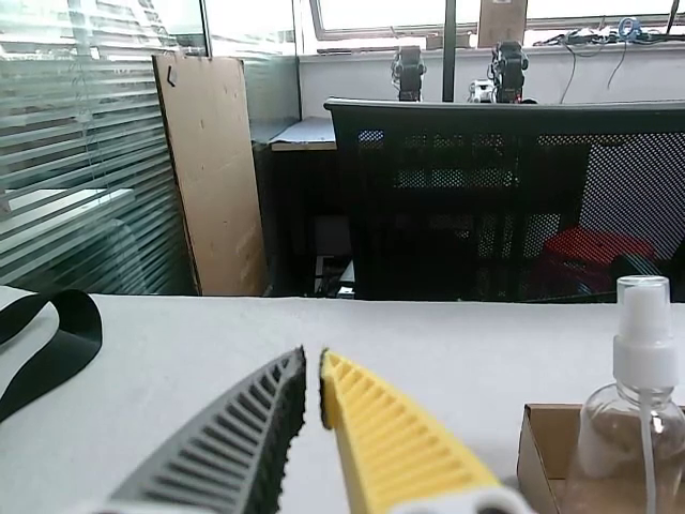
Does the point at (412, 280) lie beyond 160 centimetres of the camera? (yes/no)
No
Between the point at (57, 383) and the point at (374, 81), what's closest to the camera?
The point at (57, 383)
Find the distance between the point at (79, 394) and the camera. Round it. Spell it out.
Thirty-six centimetres
